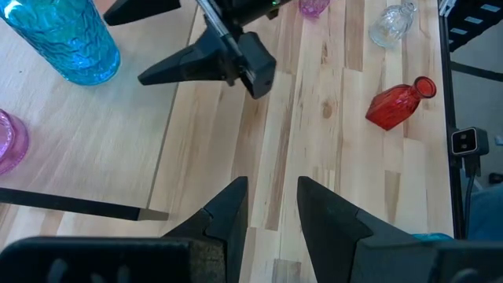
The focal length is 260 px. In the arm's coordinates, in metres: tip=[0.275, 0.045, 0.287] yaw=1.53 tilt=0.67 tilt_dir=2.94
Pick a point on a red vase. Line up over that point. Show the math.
Red vase: pixel (394, 105)
Going straight down, the gripper lands at: (235, 216)
Error right in the picture ≈ 0.257 m
Error up in the picture ≈ 0.177 m
Picture right, in the arm's axes = (cos(yaw), sin(yaw)) = (cos(1.53), sin(1.53)) = (0.041, 0.999)
Picture up, in the arm's axes = (-sin(yaw), cos(yaw)) = (-0.999, 0.041)
Move = error right · picture right + error up · picture up = 0.257 · (0.041, 0.999) + 0.177 · (-0.999, 0.041) = (-0.166, 0.264) m
Goal = tip + move = (0.275, 0.045) + (-0.166, 0.264) = (0.109, 0.309) m
Length of the move = √((-0.166)² + 0.264²) = 0.312 m
Lined up already (within 0.02 m)? 0.312 ≥ 0.02, so no
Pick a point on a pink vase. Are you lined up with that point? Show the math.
Pink vase: pixel (14, 140)
Going straight down, the gripper lands at: (235, 216)
Error right in the picture ≈ -0.208 m
Error up in the picture ≈ 0.056 m
Picture right, in the arm's axes = (cos(yaw), sin(yaw)) = (cos(1.53), sin(1.53)) = (0.041, 0.999)
Picture up, in the arm's axes = (-sin(yaw), cos(yaw)) = (-0.999, 0.041)
Move = error right · picture right + error up · picture up = -0.208 · (0.041, 0.999) + 0.056 · (-0.999, 0.041) = (-0.064, -0.205) m
Goal = tip + move = (0.275, 0.045) + (-0.064, -0.205) = (0.211, -0.160) m
Length of the move = √((-0.064)² + (-0.205)²) = 0.215 m
Lined up (within 0.02 m)? 0.215 ≥ 0.02, so no
